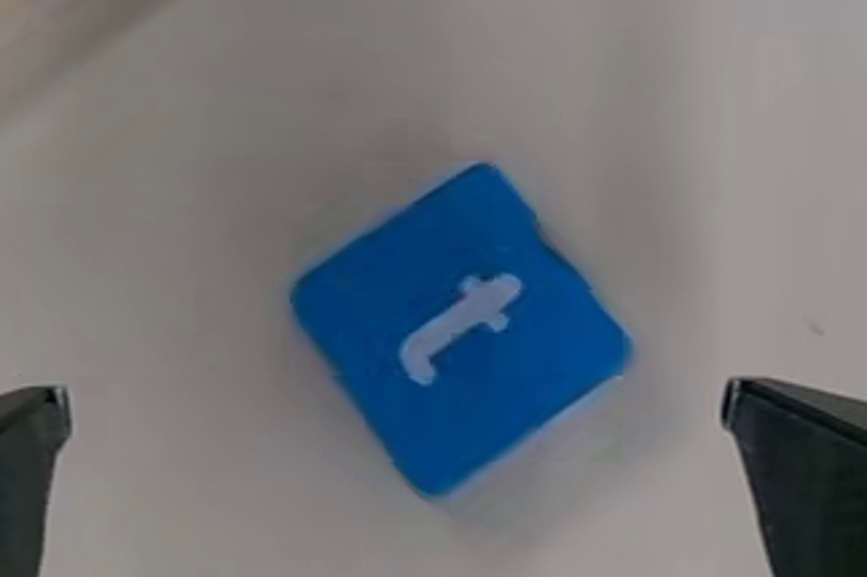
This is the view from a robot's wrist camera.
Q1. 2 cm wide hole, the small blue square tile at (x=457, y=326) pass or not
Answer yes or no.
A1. no

